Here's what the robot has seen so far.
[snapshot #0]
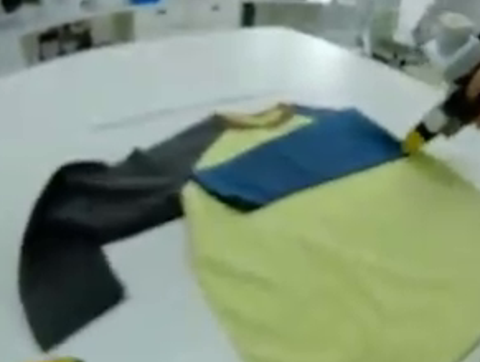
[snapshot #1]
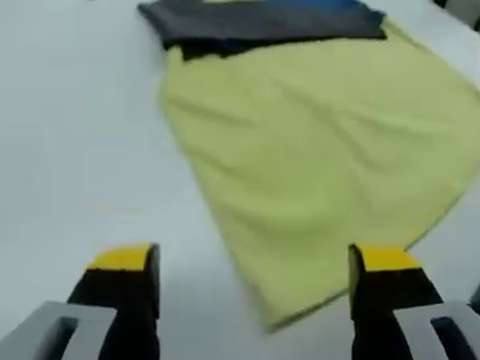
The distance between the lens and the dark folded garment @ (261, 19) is 11.2in.
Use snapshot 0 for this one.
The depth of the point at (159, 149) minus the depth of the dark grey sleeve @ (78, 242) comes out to 5.4in.
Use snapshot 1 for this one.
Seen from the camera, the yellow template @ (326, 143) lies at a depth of 7.6in.
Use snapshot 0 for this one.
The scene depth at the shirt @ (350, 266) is 11.1in.
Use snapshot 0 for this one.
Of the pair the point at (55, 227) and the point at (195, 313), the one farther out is the point at (55, 227).
